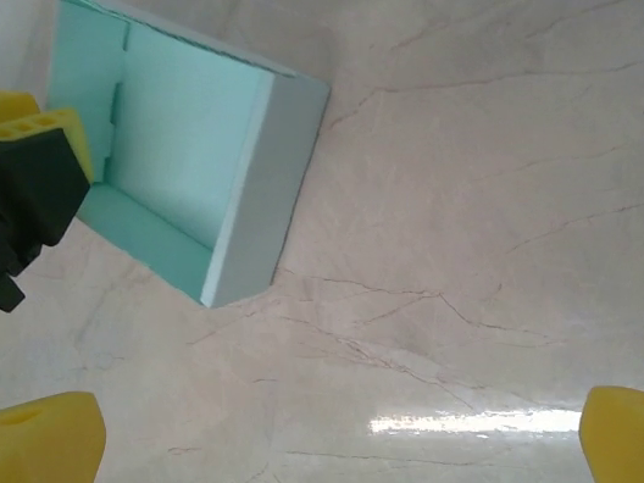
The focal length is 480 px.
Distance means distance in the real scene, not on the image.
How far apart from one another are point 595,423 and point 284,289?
161mm

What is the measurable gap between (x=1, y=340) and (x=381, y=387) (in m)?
0.375

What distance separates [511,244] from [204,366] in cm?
18.4

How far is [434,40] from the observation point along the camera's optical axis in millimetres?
177

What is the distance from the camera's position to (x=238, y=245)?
201mm

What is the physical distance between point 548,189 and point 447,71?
0.057 meters

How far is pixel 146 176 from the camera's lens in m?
0.283

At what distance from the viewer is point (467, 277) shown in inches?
7.13

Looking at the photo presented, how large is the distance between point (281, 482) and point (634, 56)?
9.52 inches

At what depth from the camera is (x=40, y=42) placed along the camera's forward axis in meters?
0.334

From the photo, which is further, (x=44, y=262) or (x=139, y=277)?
(x=44, y=262)

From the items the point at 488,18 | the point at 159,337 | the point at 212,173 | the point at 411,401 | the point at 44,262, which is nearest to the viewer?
the point at 488,18

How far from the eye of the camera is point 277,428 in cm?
24.7

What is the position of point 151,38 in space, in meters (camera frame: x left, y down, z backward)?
(0.095, -0.113, -0.266)

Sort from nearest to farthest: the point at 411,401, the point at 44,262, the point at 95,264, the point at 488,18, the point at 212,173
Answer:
the point at 488,18 → the point at 411,401 → the point at 212,173 → the point at 95,264 → the point at 44,262

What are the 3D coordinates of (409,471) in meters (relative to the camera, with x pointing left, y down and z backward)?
(-0.037, 0.099, -0.206)

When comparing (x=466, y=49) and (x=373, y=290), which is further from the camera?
(x=373, y=290)

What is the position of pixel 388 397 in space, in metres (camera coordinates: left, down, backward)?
(-0.029, 0.067, -0.207)

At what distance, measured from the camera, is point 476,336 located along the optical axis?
182 millimetres

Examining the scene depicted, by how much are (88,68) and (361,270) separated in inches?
7.54

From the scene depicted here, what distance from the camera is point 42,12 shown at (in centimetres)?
32.8

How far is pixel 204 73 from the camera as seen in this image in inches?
9.68

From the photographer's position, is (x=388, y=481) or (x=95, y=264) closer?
(x=388, y=481)
